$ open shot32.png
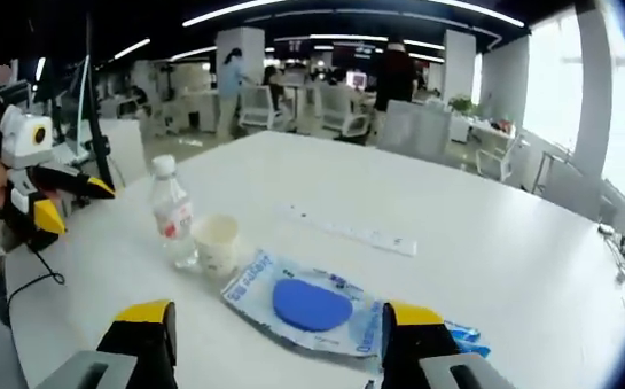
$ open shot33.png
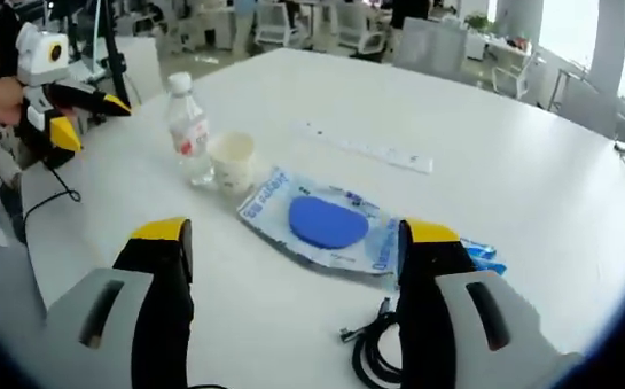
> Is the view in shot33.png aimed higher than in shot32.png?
No.
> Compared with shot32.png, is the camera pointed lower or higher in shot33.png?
Lower.
